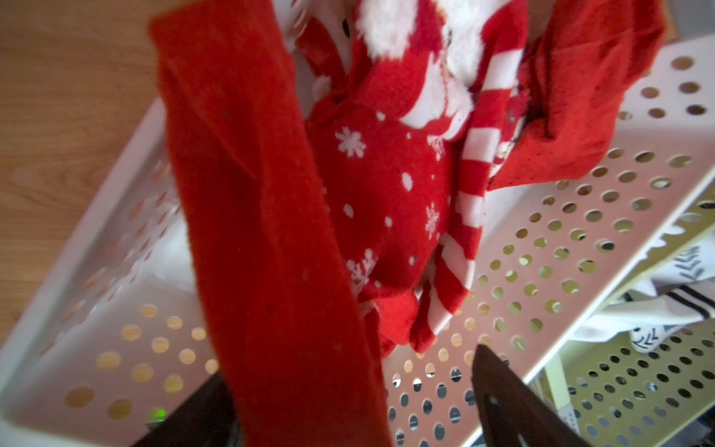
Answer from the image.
> Depth reading at the point at (x=396, y=304)?
About 0.134 m.
> Could you check if the point at (x=640, y=97) is closer to the camera than 0.09 m? Answer yes or no.
No.
> I'm checking: the point at (x=549, y=333) further than 0.1 m from the camera? Answer yes or no.
Yes.
> How far away from the viewer does the point at (x=549, y=340) sit?
About 0.144 m.
> what is distance of the point at (x=414, y=265) to the camera
About 0.115 m.
> How far from the point at (x=127, y=321) is the point at (x=414, y=265)?
About 0.148 m.
